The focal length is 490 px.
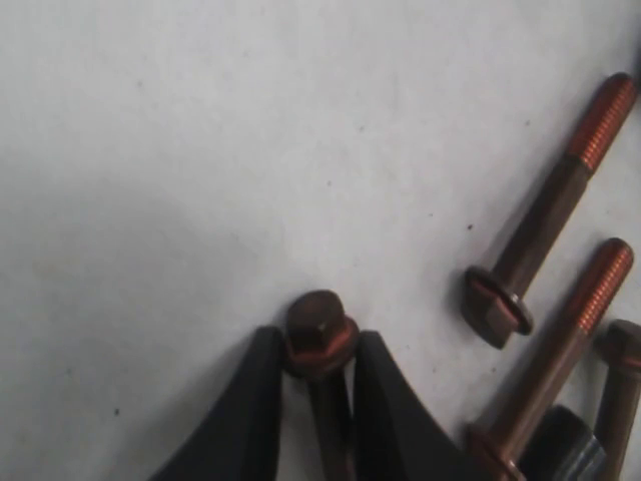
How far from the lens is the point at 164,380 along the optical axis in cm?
11.7

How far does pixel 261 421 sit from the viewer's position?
0.09m

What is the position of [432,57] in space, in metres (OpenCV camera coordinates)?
(0.024, -0.036, 0.112)

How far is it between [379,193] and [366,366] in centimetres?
3.8

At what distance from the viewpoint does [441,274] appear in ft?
0.42

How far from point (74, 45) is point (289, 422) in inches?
3.74

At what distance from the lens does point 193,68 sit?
0.329 feet

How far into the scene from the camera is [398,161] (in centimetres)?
11.6

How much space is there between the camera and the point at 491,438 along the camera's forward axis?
0.444 feet

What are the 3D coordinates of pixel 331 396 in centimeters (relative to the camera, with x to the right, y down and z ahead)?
(0.2, 3.8, 11.1)

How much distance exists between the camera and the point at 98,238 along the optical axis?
0.345ft

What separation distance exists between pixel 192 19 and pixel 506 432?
125 mm

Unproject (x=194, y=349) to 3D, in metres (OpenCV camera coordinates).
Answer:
(-0.029, 0.030, 0.116)

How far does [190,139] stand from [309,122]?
0.03 metres

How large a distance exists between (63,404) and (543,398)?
11.8cm

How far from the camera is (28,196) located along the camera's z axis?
100 millimetres

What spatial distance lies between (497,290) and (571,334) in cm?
3.2

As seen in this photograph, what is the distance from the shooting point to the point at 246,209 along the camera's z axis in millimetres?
110
